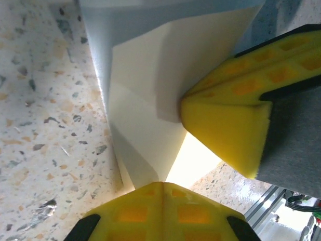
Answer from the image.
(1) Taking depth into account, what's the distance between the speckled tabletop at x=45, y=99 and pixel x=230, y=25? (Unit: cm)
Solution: 9.1 cm
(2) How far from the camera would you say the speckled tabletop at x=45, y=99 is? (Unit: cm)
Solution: 5.8 cm
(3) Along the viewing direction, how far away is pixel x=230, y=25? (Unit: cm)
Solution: 10.1 cm
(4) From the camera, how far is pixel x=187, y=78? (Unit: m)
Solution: 0.092 m
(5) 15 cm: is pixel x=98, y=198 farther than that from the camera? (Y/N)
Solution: N
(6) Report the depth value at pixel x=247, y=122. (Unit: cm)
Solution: 6.7 cm
